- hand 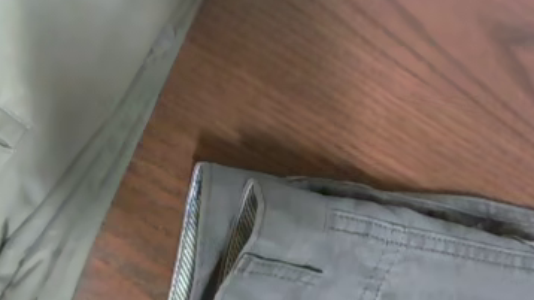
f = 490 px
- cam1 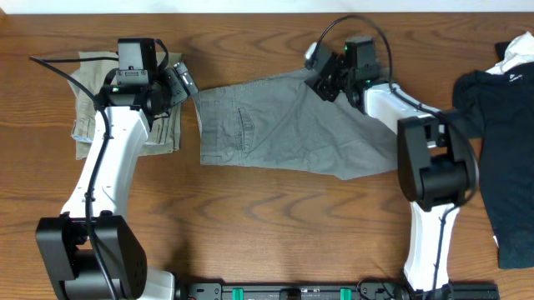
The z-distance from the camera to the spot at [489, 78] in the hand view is 342 millimeters.
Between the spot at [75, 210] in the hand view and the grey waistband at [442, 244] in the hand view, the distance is 211 millimeters.
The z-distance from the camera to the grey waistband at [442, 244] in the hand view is 300 millimeters.
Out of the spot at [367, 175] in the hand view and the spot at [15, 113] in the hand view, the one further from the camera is the spot at [367, 175] in the hand view.
